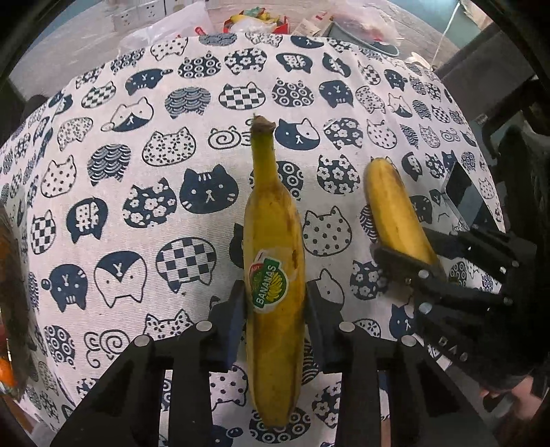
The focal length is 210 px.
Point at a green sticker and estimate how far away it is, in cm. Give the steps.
Position in the image: (271, 285)
Opposite edges: (265, 256), (272, 308)
Apparent size = sqrt((272 - 265)**2 + (308 - 256)**2) = 52 px
Real size ~ 2.6 cm
Depth = focal length * real size / apparent size = 210 * 2.6 / 52 = 10.5 cm
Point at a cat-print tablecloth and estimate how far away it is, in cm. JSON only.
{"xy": [171, 171], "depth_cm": 13.4}
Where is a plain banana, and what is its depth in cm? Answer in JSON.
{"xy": [395, 213], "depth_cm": 13.7}
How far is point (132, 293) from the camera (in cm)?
11.2
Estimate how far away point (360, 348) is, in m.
0.064
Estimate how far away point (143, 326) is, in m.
0.109
